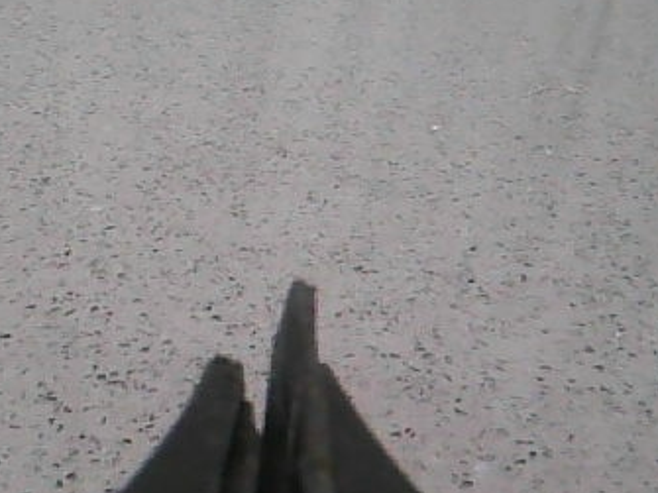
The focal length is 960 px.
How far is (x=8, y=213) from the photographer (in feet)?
0.974

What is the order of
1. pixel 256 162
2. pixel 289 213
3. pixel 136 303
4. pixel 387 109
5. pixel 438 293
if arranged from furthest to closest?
pixel 387 109 → pixel 256 162 → pixel 289 213 → pixel 438 293 → pixel 136 303

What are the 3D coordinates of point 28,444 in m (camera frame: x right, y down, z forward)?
(-0.066, 0.044, 0.211)

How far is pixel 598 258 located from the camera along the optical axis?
311 mm

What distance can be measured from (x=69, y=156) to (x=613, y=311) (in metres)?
0.187

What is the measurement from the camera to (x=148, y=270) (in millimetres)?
277

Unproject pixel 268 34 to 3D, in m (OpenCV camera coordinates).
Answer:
(-0.030, -0.106, 0.476)

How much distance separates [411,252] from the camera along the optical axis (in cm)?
30.1

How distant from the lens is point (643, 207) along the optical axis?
1.138ft

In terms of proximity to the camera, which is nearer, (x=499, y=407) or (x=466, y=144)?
(x=499, y=407)

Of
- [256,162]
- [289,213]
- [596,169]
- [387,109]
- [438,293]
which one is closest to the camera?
[438,293]

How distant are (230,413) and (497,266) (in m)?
0.204

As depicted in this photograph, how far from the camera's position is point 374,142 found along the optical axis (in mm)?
372

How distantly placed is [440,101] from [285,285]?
17.0 cm

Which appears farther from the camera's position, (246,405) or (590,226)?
(590,226)

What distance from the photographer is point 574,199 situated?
13.62 inches

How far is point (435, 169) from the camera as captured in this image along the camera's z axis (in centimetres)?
35.5

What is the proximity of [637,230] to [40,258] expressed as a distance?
0.195 meters

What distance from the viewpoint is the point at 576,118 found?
1.359 ft

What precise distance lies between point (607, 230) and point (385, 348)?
4.35 inches

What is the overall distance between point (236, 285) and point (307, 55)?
0.672 ft

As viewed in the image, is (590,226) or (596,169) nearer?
(590,226)

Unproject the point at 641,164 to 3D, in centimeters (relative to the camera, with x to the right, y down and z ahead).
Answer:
(12.0, -3.2, 38.0)
